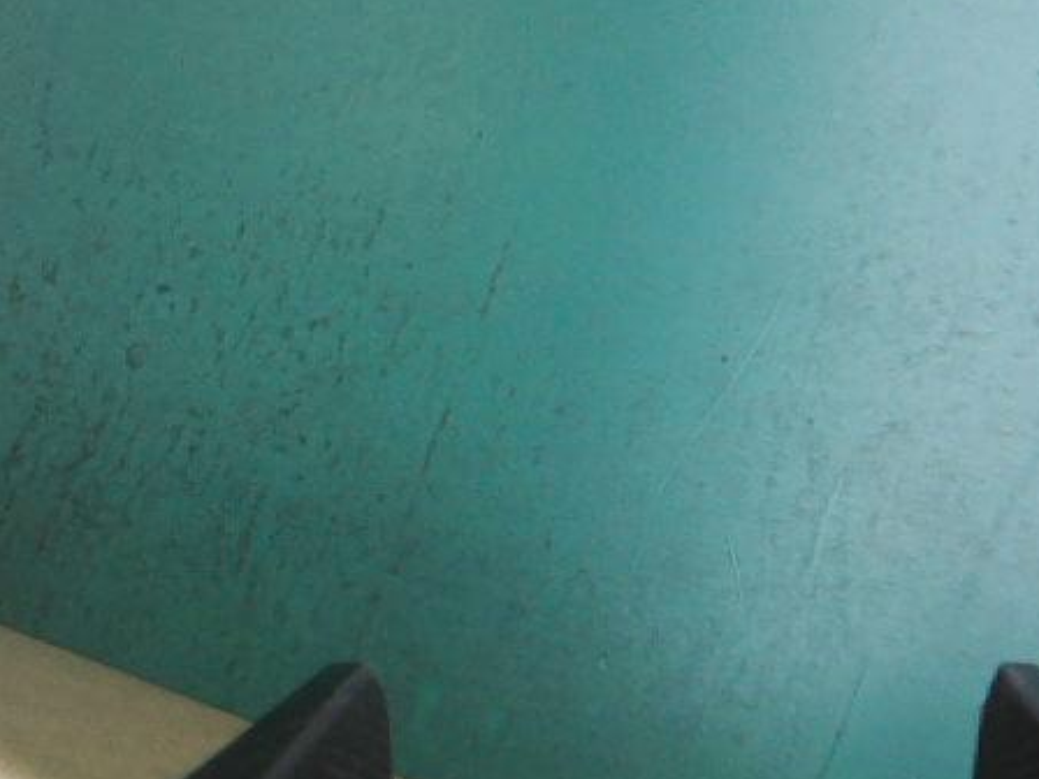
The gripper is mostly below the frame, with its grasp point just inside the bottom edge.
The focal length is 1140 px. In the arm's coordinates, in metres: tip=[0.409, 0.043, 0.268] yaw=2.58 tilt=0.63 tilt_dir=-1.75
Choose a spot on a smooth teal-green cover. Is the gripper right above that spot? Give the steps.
Smooth teal-green cover: at (683, 353)
Spot straight below the gripper: (847, 718)
Error right in the image ≈ -0.046 m
Error up in the image ≈ 0.102 m
Image right, in the arm's axes = (cos(yaw), sin(yaw)) = (cos(2.58), sin(2.58)) = (-0.846, 0.533)
Image up, in the arm's axes = (-sin(yaw), cos(yaw)) = (-0.533, -0.846)
Move = error right × image right + error up × image up = -0.046 × (-0.846, 0.533) + 0.102 × (-0.533, -0.846) = (-0.015, -0.111) m
Target = tip + move = (0.409, 0.043) + (-0.015, -0.111) = (0.394, -0.068) m
Length of the move = √((-0.015)² + (-0.111)²) = 0.112 m
Lined up (within 0.02 m)? 0.112 ≥ 0.02, so no
